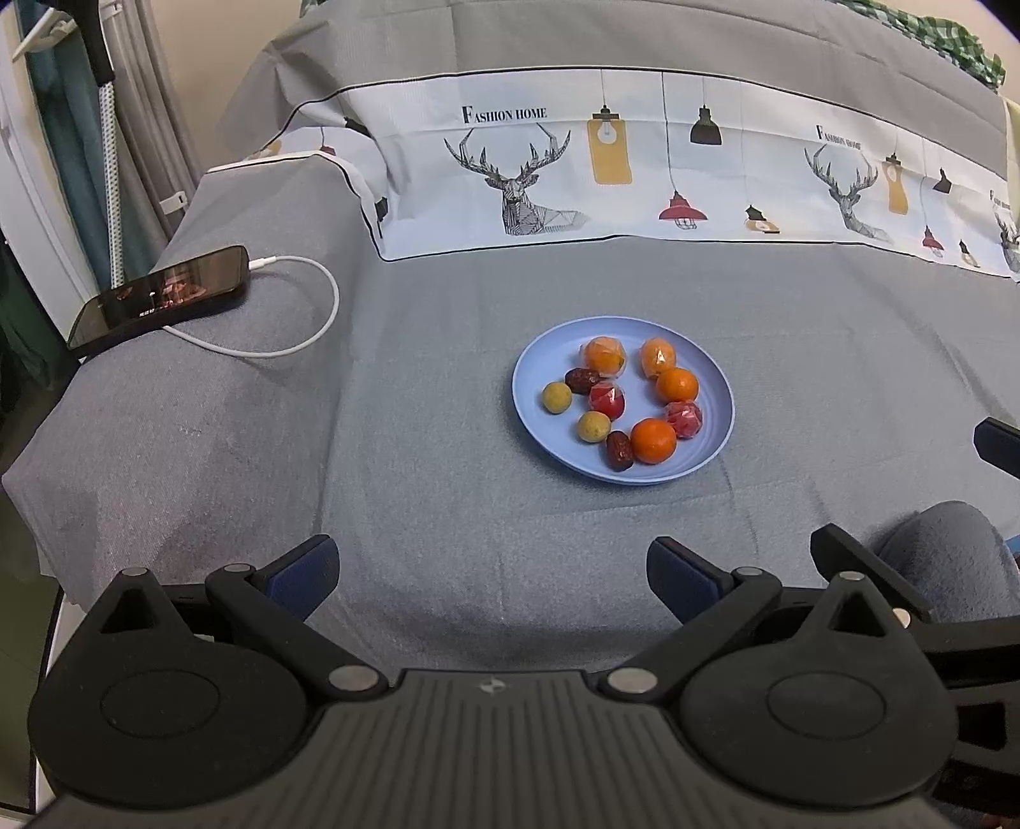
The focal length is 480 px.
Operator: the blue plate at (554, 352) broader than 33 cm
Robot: No
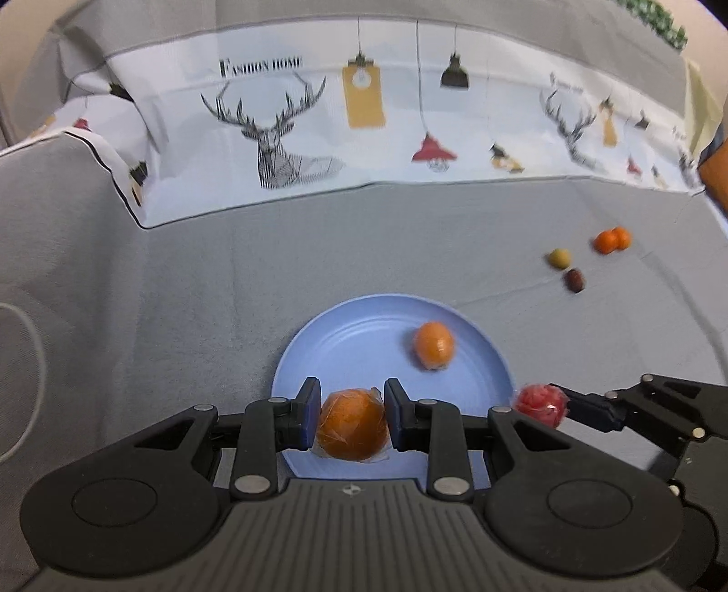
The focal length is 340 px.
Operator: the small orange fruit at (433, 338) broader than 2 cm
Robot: Yes
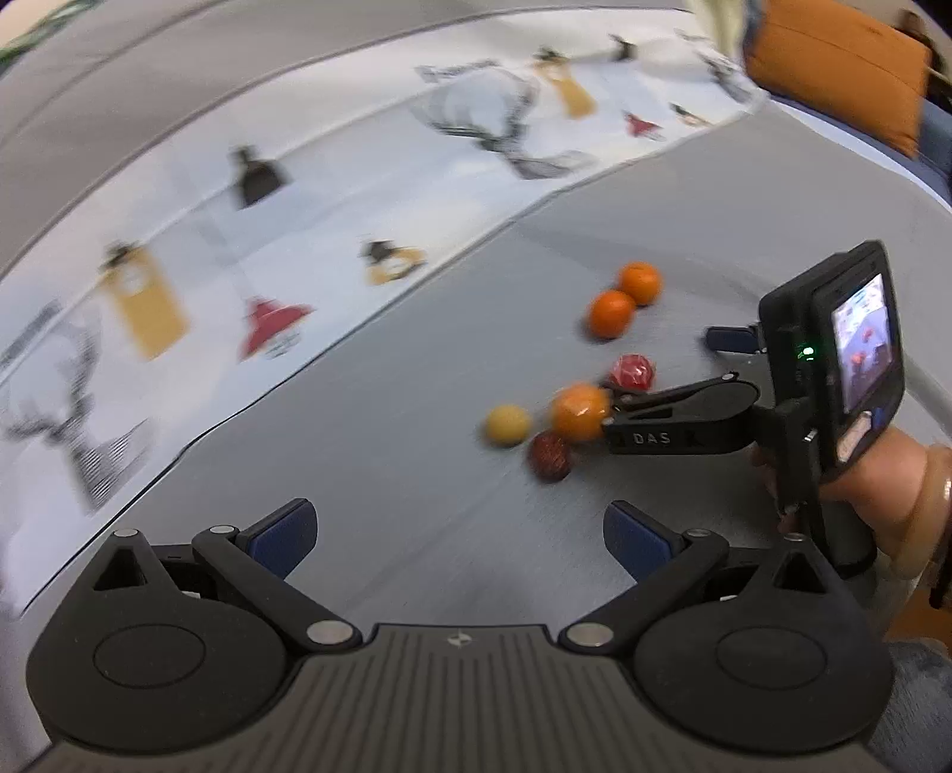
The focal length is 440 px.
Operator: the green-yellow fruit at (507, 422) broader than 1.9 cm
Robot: Yes
